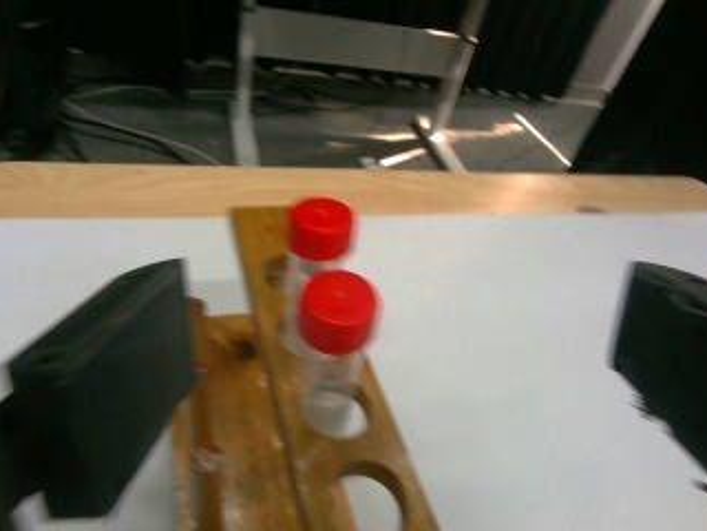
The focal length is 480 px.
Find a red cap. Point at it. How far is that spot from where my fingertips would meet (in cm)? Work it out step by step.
Where the fingertips would meet: at (398, 298), depth ≈ 11.4 cm
Red cap: at (339, 297), depth ≈ 12.0 cm
Ahead = object depth - fingertip depth = 12.0 - 11.4 = 0.6 cm
Right of the fingertips ≈ -1.4 cm
Down from the fingertips ≈ 0.0 cm
Straight-line distance = √(ahead² + right² + down²) = √(0.6² + (-1.4)² + 0.0²) = 1.5 cm
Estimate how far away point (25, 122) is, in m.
1.250
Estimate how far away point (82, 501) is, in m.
0.060
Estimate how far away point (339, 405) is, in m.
0.140
